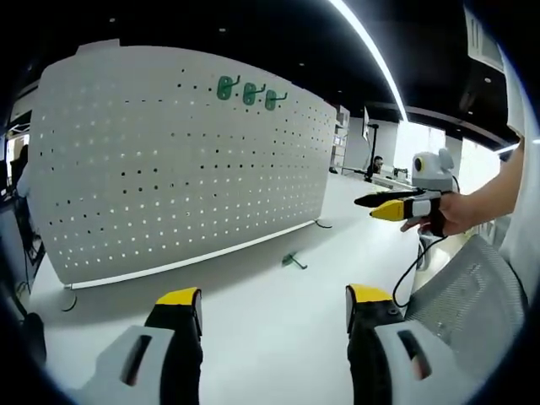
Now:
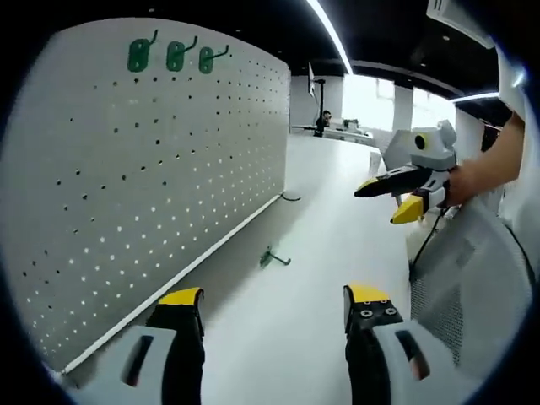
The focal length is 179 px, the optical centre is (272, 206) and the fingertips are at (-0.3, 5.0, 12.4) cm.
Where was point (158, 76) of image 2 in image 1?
[236, 107]
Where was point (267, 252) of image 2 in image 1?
[290, 255]
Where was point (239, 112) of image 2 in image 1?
[290, 144]
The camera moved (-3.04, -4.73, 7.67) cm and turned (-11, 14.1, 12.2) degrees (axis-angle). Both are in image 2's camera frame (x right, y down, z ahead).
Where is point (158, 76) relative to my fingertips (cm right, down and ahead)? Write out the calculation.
Match in image 1: (236, 107)
Lens distortion: too large to triangulate
Depth by eye ≈ 13.0 cm
Right of the camera ≈ -12.9 cm
Down from the camera ≈ -14.7 cm
From the fingertips = (right, down, depth) − fingertips = (-12.9, -14.7, 13.0) − (-0.3, 5.0, 12.4) = (-12.6, -19.7, 0.6) cm
Is that point where the fingertips would close? no
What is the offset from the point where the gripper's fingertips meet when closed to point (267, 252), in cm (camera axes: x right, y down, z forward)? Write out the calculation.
Match in image 1: (290, 255)
Lens distortion: small
With the camera's turn undone = (290, 255) rotated by (11, -14.1, -12.2) degrees = (252, 219)
Shift in y = 219 − 252 = -33 px
Pixels from centre = 219 − 206 = 13 px
Depth = (focal length × move down − pixels from centre × move ahead) ÷ shift = (179 × (-4.73) − 13 × 7.67) ÷ (-33) = (-846.67 − 99.71) ÷ (-33) = -946.38 ÷ (-33) = 28.7 cm
Right of the camera ≈ -0.8 cm
Down from the camera ≈ 7.6 cm
From the fingertips = (right, down, depth) − fingertips = (-0.8, 7.6, 28.7) − (-0.3, 5.0, 12.4) = (-0.5, 2.6, 16.3) cm
Is that point where the fingertips would close? no
